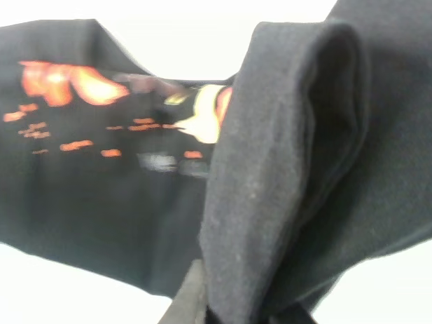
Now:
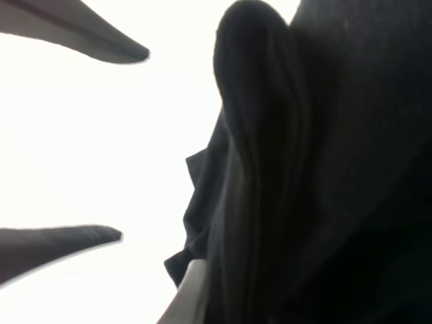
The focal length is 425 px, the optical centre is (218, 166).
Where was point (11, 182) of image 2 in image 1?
out of view
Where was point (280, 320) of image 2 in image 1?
on the gripper
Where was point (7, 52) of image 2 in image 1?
out of view
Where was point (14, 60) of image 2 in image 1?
out of view
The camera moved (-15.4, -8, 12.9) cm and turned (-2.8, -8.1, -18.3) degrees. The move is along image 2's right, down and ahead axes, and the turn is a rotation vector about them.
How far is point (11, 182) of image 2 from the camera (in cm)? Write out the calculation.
Same point in image 1: out of view, so can't triangulate
Depth by eye ≈ 29.9 cm
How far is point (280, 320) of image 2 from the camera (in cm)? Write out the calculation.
Same point in image 1: it moves with the camera, so can't triangulate
Depth by eye ≈ 8.6 cm
